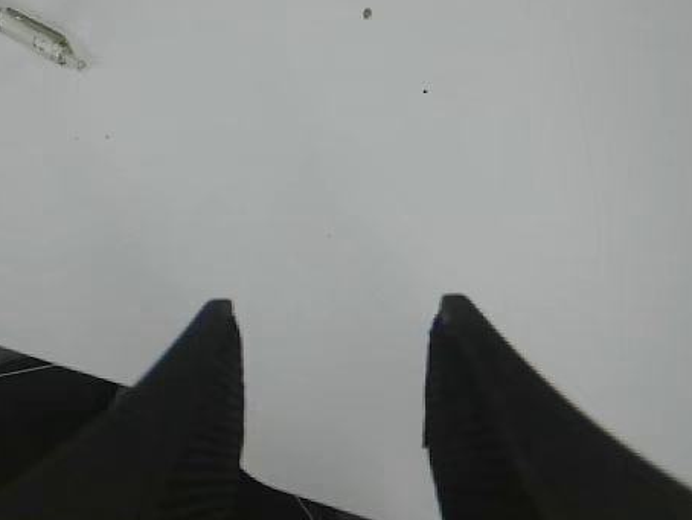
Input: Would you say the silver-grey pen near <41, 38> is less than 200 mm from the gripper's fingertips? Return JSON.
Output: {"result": false}
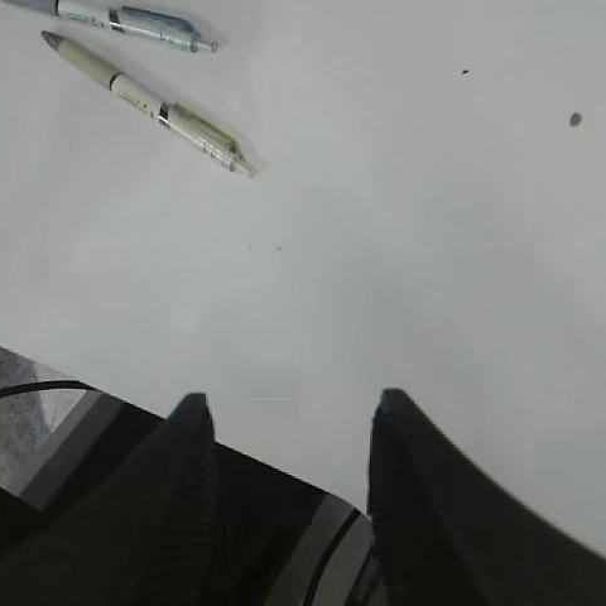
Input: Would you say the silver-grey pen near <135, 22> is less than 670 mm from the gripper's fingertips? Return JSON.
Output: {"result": true}
